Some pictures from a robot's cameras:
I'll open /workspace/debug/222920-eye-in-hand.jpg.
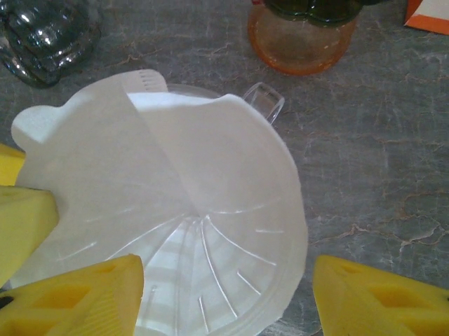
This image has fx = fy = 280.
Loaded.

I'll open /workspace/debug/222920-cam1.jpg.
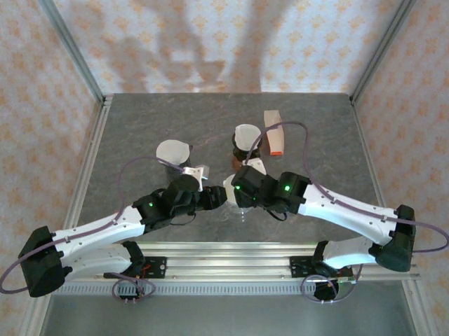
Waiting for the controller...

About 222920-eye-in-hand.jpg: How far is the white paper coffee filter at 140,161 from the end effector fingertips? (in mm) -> 61 millimetres
